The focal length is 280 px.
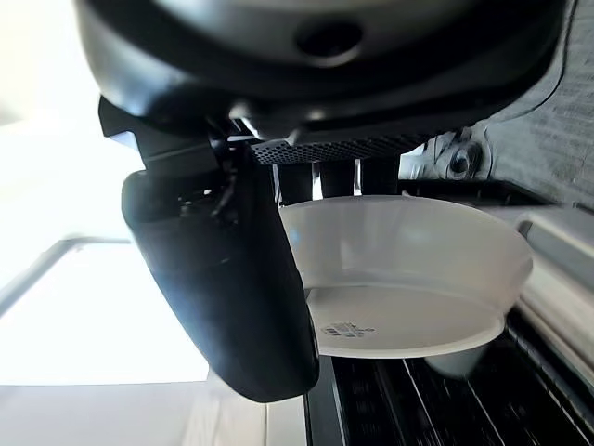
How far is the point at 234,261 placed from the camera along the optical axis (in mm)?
60

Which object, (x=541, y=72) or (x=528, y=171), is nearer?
(x=541, y=72)

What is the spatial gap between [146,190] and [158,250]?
0.013 metres

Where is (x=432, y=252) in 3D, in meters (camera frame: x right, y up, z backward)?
(0.070, -0.010, -0.144)

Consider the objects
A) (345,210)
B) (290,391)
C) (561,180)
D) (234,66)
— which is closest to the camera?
(234,66)

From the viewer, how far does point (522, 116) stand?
0.879m

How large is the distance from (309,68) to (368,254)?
107 millimetres

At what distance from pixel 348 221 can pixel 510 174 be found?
105.8 centimetres

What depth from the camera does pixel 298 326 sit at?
0.073 meters

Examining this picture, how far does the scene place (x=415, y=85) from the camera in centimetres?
4.7

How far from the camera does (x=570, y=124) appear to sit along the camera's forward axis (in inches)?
28.65

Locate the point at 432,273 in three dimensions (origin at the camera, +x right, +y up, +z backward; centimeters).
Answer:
(7.1, -2.1, -14.5)

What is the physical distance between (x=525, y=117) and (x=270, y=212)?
3.702 ft

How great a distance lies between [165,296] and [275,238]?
0.095 ft

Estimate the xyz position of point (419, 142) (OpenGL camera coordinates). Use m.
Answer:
(0.044, 0.032, -0.100)

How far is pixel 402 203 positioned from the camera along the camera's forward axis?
132mm

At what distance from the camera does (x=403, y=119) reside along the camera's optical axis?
0.055 meters

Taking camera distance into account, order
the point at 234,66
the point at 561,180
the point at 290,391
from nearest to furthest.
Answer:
the point at 234,66, the point at 290,391, the point at 561,180

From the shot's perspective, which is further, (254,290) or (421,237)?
(421,237)

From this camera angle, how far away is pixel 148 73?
4.7cm

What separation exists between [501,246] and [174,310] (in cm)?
15.6

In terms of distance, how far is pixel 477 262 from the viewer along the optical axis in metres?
0.149

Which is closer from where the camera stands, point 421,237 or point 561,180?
point 421,237
